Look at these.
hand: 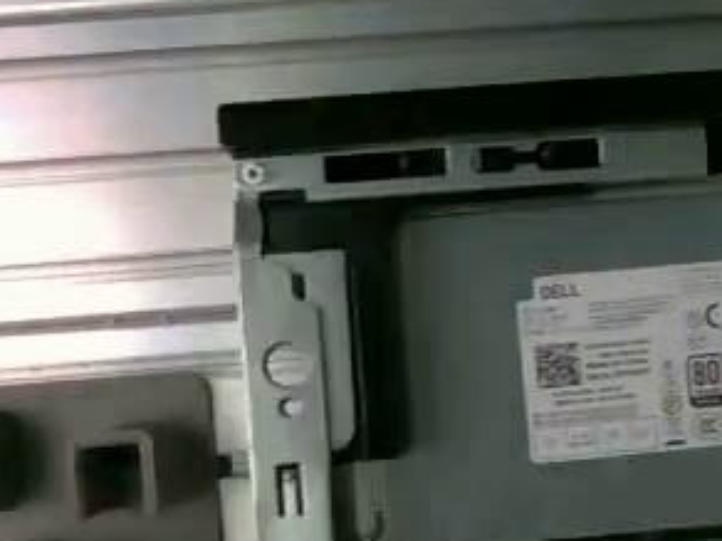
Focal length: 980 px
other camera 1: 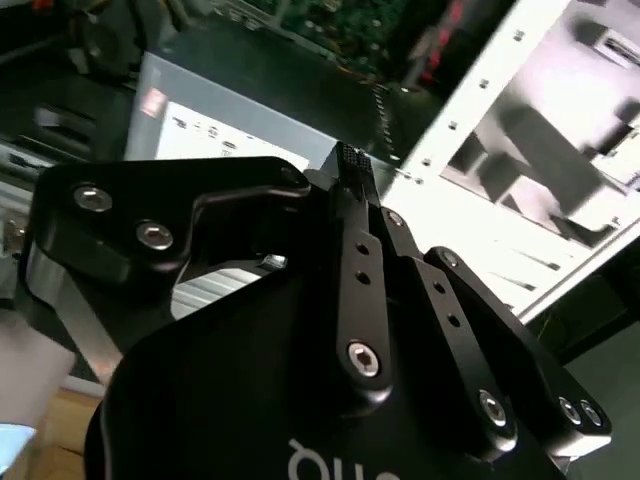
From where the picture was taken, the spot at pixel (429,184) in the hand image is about 217 mm away.
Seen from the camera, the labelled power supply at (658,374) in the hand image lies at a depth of 218 mm.
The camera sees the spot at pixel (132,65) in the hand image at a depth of 404 mm.
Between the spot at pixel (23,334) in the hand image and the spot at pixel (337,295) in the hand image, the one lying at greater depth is the spot at pixel (23,334) in the hand image.
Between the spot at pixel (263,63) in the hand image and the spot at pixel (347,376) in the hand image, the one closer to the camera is the spot at pixel (347,376) in the hand image.
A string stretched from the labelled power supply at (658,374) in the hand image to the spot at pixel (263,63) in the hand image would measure 232 mm.
